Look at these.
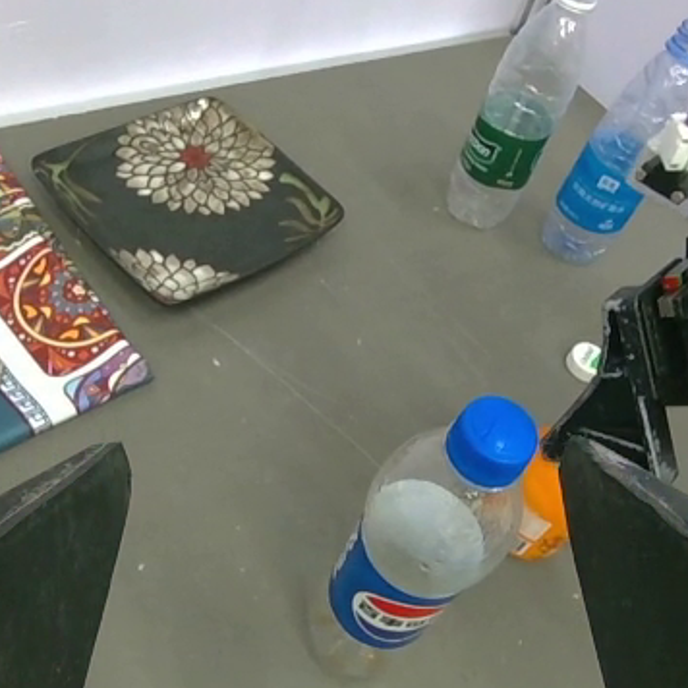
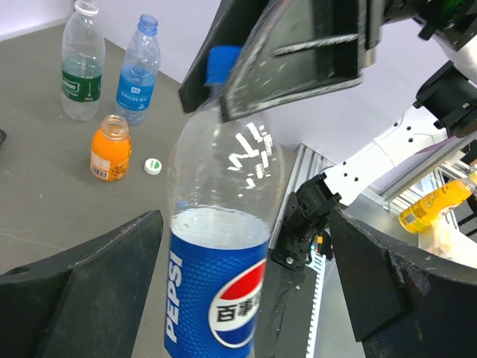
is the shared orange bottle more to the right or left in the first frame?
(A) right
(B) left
A
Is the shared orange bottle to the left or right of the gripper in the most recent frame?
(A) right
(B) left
B
